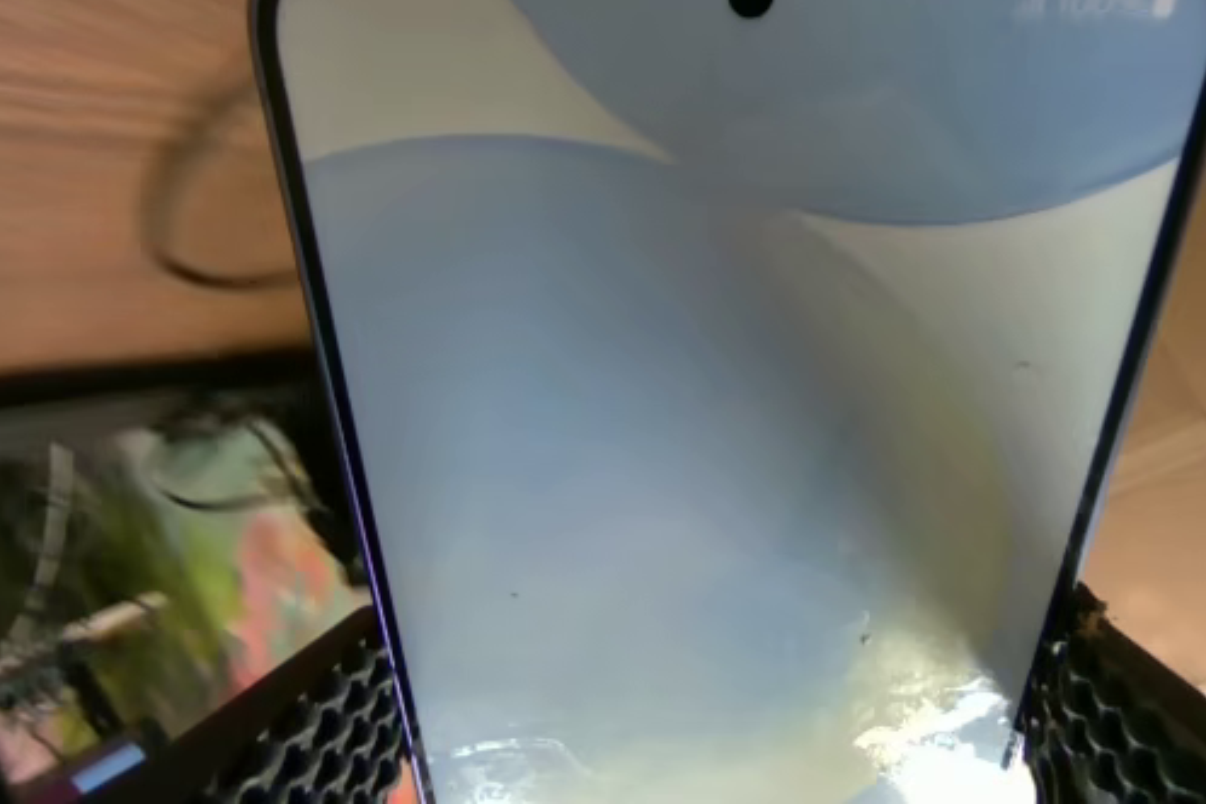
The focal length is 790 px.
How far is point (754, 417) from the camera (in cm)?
7.2
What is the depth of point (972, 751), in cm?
9.3
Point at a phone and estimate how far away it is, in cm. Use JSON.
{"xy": [739, 197], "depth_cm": 6.3}
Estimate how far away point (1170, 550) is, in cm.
87.0
